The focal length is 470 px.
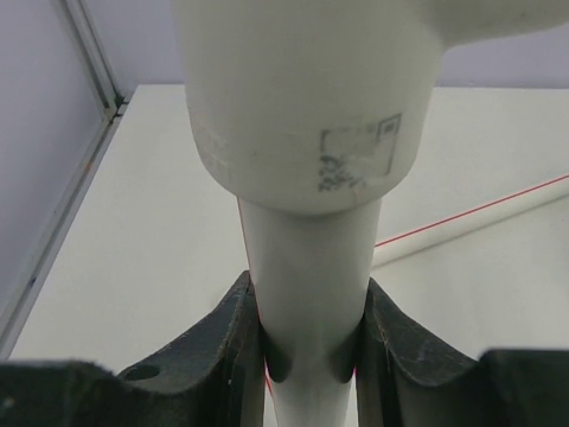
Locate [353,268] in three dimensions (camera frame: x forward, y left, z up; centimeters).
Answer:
(9.1, -1.4, -1.1)

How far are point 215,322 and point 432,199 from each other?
1.492 ft

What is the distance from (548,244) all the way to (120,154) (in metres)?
0.514

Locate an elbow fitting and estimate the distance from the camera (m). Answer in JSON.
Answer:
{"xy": [311, 75], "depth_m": 0.057}

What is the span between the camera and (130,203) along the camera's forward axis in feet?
1.798

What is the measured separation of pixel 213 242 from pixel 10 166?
0.241 meters

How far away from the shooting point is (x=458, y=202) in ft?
1.679

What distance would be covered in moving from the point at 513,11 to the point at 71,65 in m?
0.680

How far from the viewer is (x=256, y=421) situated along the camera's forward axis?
0.104 m

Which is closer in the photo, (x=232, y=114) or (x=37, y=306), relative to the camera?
(x=232, y=114)

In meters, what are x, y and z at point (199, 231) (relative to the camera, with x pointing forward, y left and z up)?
(0.512, 0.091, -0.020)

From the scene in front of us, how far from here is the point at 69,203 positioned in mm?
603

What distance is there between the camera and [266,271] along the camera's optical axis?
9.1 cm

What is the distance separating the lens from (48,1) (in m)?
0.587

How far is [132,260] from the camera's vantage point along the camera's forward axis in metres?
0.495

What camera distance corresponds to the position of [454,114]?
24.16 inches

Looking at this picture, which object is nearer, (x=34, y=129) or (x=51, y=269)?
(x=51, y=269)

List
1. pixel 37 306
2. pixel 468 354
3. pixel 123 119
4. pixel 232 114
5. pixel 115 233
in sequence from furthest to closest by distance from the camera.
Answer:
pixel 123 119 → pixel 115 233 → pixel 37 306 → pixel 468 354 → pixel 232 114
